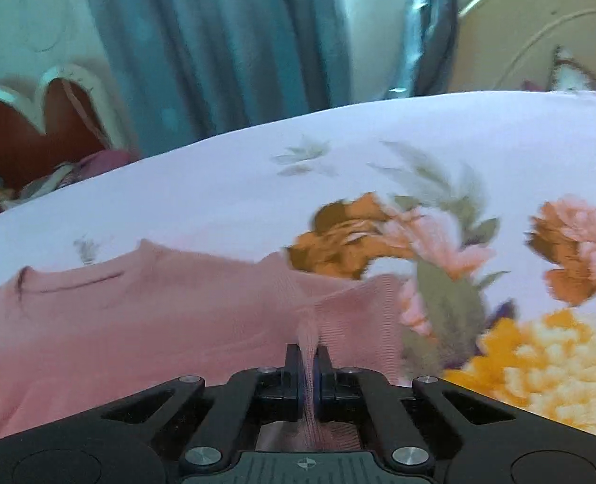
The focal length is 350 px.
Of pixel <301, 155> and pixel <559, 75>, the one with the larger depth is pixel <559, 75>.
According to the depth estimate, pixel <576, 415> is 10.8 cm from the camera.
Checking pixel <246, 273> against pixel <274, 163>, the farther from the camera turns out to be pixel <274, 163>.
